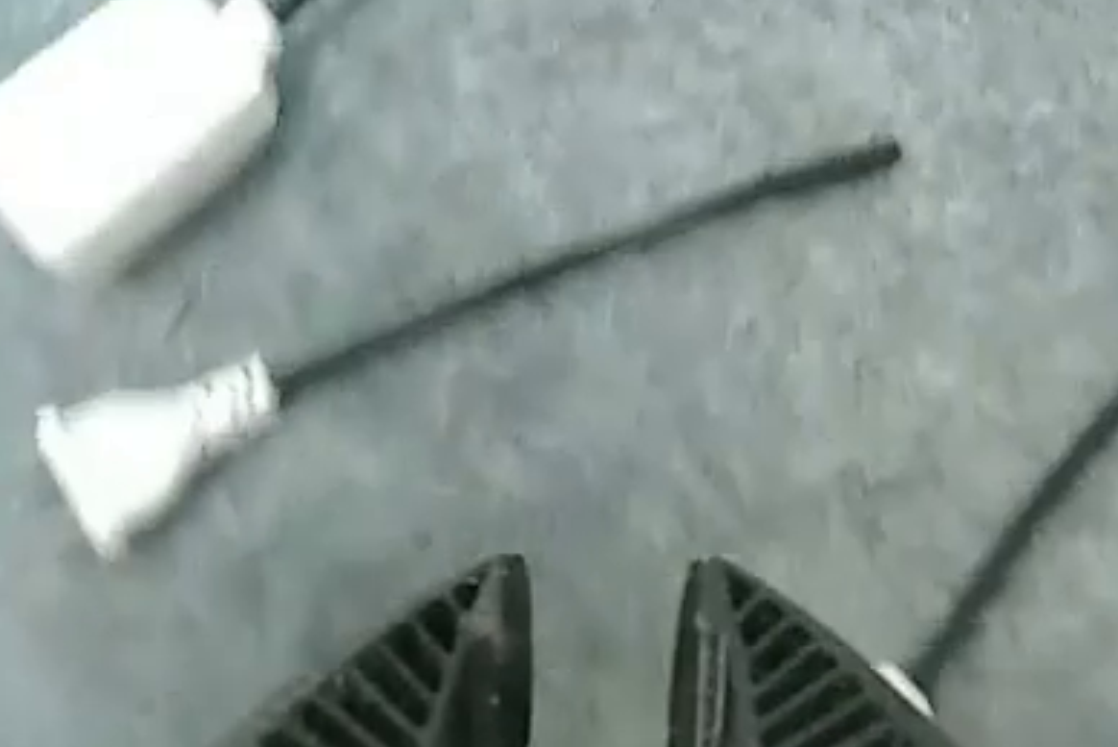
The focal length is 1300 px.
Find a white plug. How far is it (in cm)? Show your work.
Position in the image: (128, 451)
Opposite edges: (61, 493), (270, 376)
Span in pixels = √((270 − 61)² + (493 − 376)²) = 240 px
Actual span ≈ 4.2 cm
Depth = focal length × actual span ÷ span in pixels = 1300 × 4.2 ÷ 240 = 22.8 cm
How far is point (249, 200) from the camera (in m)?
0.25
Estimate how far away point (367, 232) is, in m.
0.25
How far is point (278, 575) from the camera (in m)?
0.23
